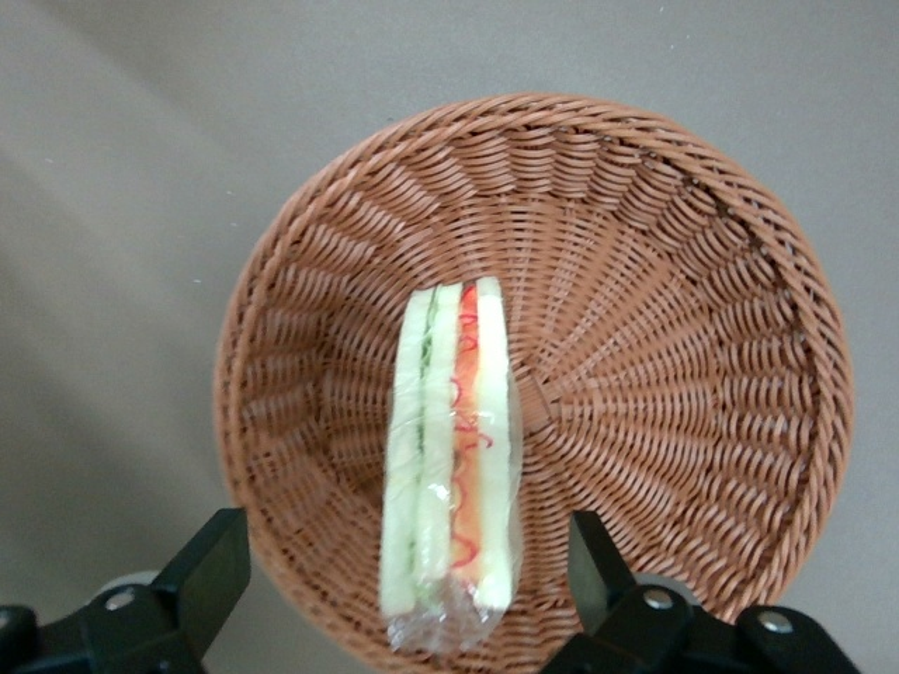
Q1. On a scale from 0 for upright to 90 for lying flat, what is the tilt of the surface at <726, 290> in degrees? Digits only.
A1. 25

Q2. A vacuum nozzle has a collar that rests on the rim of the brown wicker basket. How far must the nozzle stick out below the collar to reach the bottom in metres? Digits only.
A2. 0.043

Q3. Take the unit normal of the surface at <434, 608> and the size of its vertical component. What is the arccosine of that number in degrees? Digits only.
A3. 12

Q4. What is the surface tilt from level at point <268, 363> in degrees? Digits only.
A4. 58

